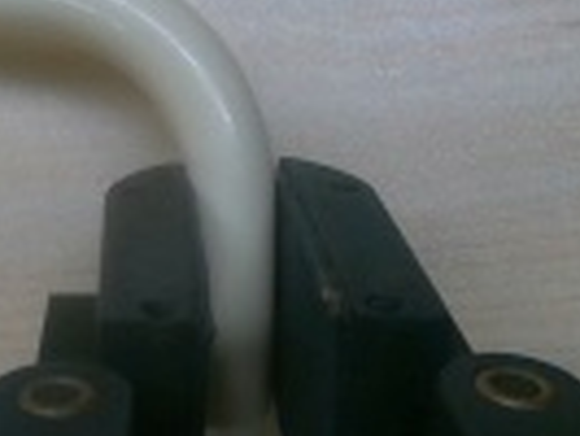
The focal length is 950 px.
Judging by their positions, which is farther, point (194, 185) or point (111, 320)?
point (194, 185)

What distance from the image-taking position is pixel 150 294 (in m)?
0.077

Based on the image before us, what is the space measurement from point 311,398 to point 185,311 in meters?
0.015

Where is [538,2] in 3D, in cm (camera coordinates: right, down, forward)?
(3.1, -2.8, 12.6)

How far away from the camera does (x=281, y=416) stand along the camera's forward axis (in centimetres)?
9.2

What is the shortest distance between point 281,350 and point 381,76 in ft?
0.151

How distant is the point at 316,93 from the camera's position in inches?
4.82

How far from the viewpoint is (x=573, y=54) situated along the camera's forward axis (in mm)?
126

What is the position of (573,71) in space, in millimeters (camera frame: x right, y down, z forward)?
(35, -19, 126)

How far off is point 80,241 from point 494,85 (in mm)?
56

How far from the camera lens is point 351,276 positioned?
0.080m

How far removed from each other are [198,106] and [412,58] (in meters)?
0.041

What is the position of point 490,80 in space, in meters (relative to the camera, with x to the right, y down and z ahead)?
(0.025, -0.018, 0.125)

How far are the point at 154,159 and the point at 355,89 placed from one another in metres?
0.028

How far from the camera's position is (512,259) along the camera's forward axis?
124 mm

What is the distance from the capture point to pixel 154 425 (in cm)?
7.4

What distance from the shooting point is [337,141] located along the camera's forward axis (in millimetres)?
122

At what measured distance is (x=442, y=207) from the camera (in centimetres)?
12.3
